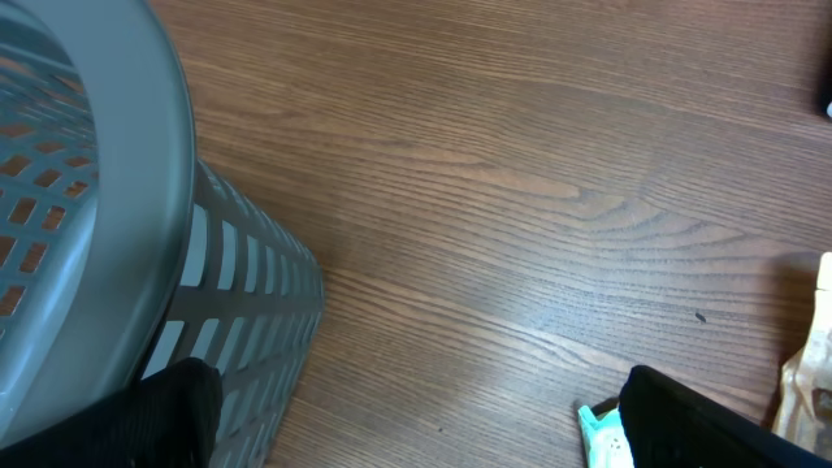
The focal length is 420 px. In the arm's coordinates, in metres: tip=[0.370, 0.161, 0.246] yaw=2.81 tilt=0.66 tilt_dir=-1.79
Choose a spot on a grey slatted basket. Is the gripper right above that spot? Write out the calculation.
Grey slatted basket: at (78, 195)
Spot straight below the gripper: (443, 338)
Offset right in the picture ≈ -0.271 m
Offset up in the picture ≈ 0.103 m
Picture right, in the arm's axes = (cos(yaw), sin(yaw)) = (cos(2.81), sin(2.81)) = (-0.946, 0.326)
Picture up, in the arm's axes = (-sin(yaw), cos(yaw)) = (-0.326, -0.946)
Move = offset right · picture right + offset up · picture up = -0.271 · (-0.946, 0.326) + 0.103 · (-0.326, -0.946) = (0.223, -0.186) m
New position = tip + move = (0.370, 0.161) + (0.223, -0.186) = (0.593, -0.025) m
Distance to move = √(0.223² + (-0.186)²) = 0.290 m
Lined up (within 0.02 m)? 0.290 ≥ 0.02, so no
